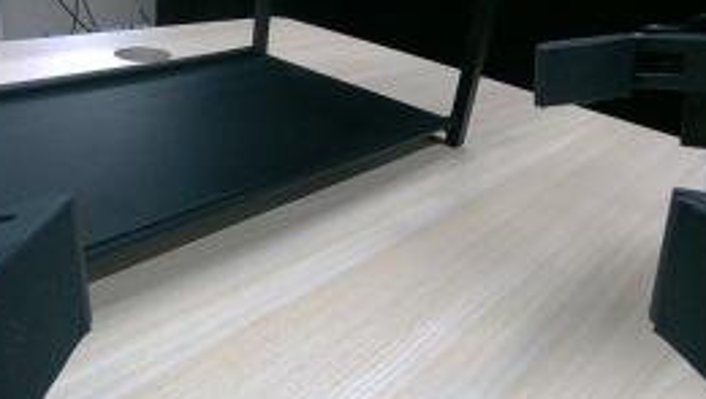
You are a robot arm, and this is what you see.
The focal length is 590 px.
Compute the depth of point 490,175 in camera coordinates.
35.5 cm
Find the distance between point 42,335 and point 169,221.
15.6 cm
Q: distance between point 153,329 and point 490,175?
22.7 cm
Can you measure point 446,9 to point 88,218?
90.7 cm
